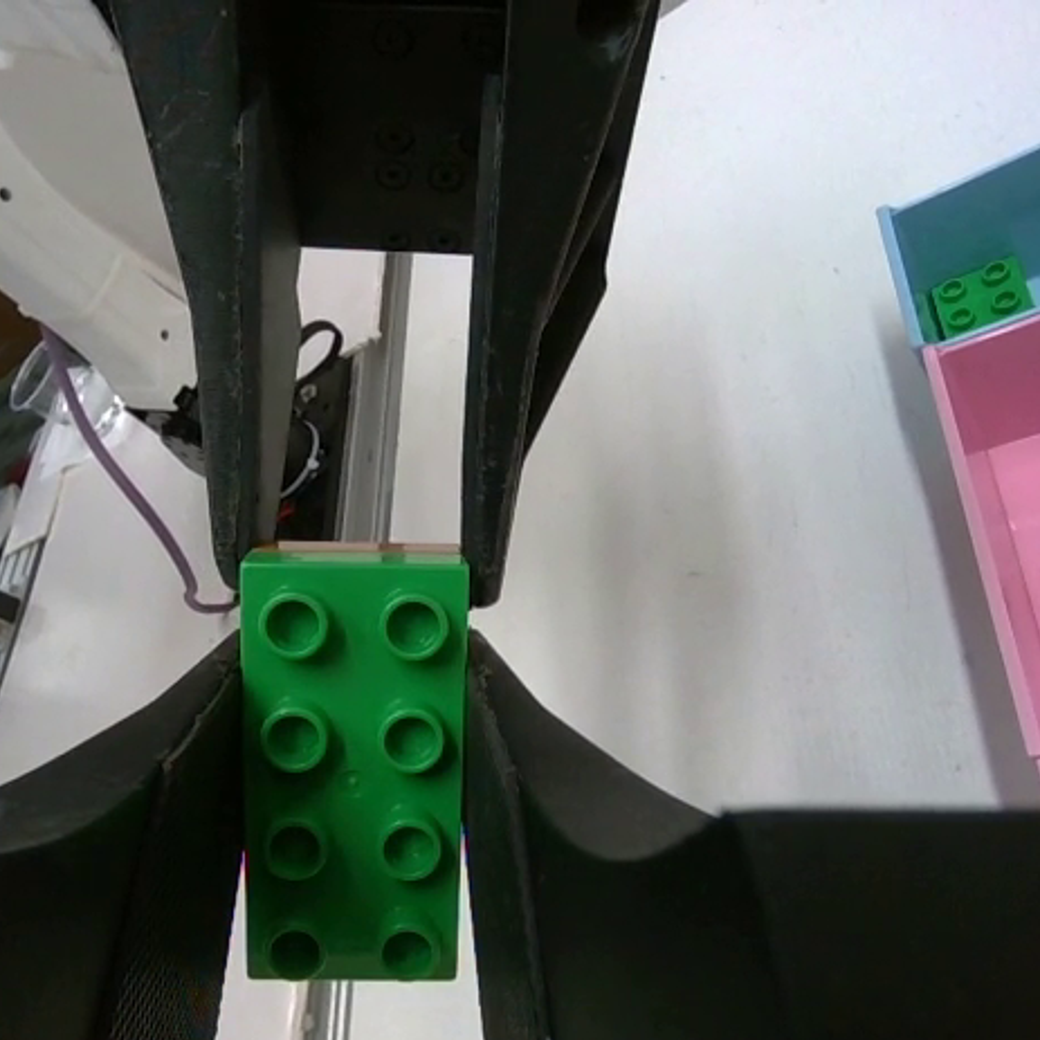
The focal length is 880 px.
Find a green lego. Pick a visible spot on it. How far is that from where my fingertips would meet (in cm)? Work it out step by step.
Where the fingertips would meet: pixel (360, 650), depth: about 14.9 cm
Green lego: pixel (356, 634), depth: about 12.3 cm
Forward = object depth - fingertip depth = 12.3 - 14.9 = -2.6 cm
Right of the fingertips: about 0.0 cm
Down from the fingertips: about -0.5 cm
Total distance = sqrt(forward^2 + right^2 + down^2) = sqrt((-2.6)^2 + 0.0^2 + (-0.5)^2) = 2.6 cm
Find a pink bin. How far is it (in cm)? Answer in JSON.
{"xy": [1023, 391], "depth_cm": 32.4}
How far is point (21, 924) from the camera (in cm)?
5.5
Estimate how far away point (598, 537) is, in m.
0.47
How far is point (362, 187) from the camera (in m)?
0.17
